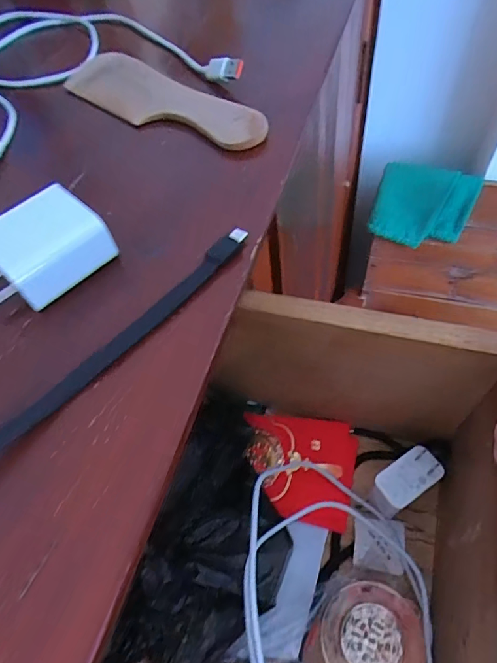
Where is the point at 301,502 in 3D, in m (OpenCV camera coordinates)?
(0.044, 0.143, 0.357)

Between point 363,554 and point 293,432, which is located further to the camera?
point 293,432

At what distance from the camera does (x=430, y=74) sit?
3.344 feet

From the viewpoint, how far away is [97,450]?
0.173m

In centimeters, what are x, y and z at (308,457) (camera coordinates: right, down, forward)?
(5.3, 11.1, 37.6)

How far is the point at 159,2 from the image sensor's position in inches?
19.02

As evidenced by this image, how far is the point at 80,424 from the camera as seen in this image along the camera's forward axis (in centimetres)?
18.0

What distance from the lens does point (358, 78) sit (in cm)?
67.8

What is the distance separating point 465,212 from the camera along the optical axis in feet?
2.614

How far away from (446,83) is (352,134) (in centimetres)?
53.7

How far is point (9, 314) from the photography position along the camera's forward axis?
0.219m

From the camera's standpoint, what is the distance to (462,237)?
82.9 cm

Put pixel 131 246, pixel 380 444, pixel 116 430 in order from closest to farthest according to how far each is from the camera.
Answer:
pixel 116 430 → pixel 131 246 → pixel 380 444

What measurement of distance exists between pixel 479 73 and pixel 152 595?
1252mm

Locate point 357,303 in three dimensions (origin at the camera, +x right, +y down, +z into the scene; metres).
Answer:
(0.242, -0.063, 0.951)

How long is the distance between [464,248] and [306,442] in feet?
2.133

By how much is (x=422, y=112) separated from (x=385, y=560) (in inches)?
48.34

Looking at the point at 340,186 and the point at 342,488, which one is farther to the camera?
the point at 340,186

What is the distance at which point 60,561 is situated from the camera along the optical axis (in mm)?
155

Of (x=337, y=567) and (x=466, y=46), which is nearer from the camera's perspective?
(x=337, y=567)

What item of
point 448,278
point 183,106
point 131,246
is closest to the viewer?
point 131,246

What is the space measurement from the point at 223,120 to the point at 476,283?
77.9 cm

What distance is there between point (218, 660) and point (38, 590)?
197mm
